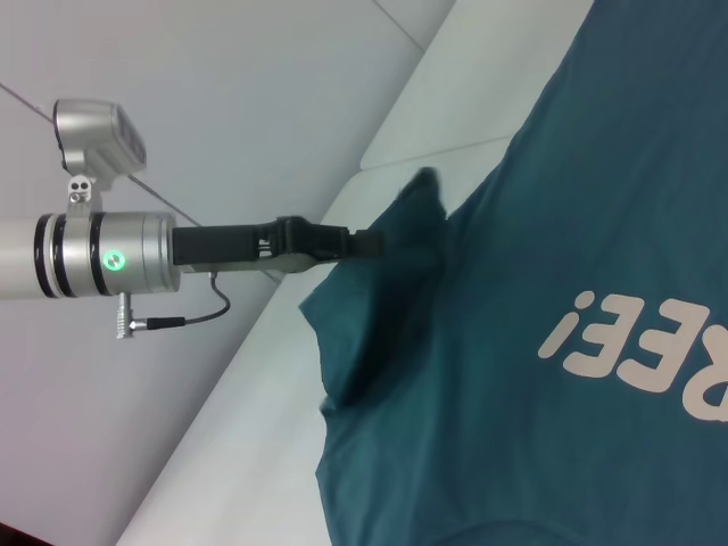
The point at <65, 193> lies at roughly 79.7 centimeters from the camera.
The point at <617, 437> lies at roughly 35.8 centimeters from the camera.
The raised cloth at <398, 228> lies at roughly 57.8 centimeters from the camera.
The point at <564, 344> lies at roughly 42.4 centimeters from the camera.
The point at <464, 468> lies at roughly 43.0 centimeters from the camera.
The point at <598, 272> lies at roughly 43.6 centimeters from the camera.
